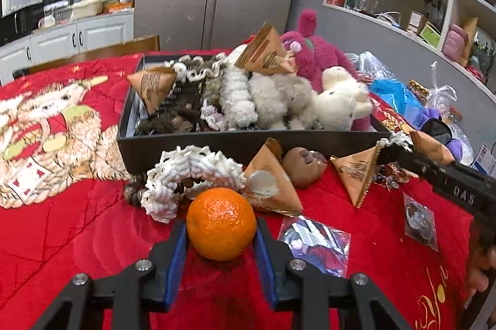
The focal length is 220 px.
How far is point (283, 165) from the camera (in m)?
0.19
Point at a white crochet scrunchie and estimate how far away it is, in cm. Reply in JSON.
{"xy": [188, 175], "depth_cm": 12.4}
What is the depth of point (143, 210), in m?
0.15
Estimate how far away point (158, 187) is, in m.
0.12
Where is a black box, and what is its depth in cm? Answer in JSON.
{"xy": [227, 147], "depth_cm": 17.4}
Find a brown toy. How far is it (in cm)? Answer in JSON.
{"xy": [304, 166], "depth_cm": 17.2}
